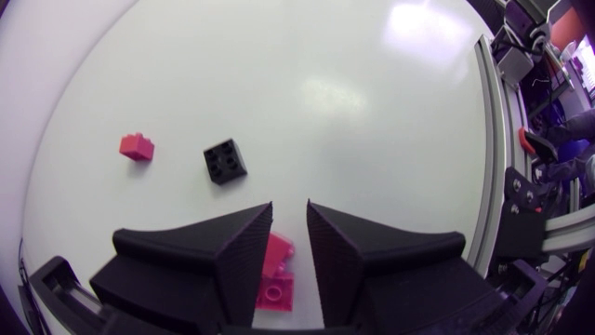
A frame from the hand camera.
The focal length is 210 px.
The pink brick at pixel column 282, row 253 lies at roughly 14.4cm from the camera.
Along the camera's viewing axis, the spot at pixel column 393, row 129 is 20.2cm out.
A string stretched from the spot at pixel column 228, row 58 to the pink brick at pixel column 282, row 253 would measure 23.5cm.
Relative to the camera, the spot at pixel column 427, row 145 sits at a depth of 19.3cm.
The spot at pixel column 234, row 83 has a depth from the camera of 23.4cm.
